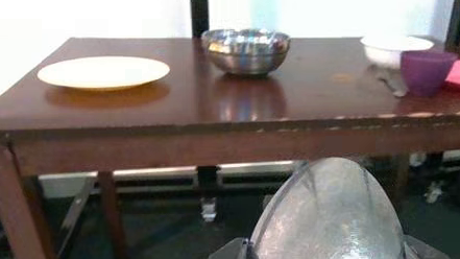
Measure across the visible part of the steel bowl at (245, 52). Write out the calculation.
True span ≈ 14.3 cm
Endpoints: (207, 52), (286, 52)
Span in pixels = 286 − 207 = 79 px
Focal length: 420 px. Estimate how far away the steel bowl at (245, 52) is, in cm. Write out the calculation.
Depth = focal length × true span / span in pixels = 420 × 14.3 / 79 = 76.0 cm
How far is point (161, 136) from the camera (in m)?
0.57
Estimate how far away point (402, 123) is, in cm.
62.2
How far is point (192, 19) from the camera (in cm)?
121.4
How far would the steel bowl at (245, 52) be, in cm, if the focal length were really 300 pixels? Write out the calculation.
Depth = focal length × true span / span in pixels = 300 × 14.3 / 79 = 54.3 cm
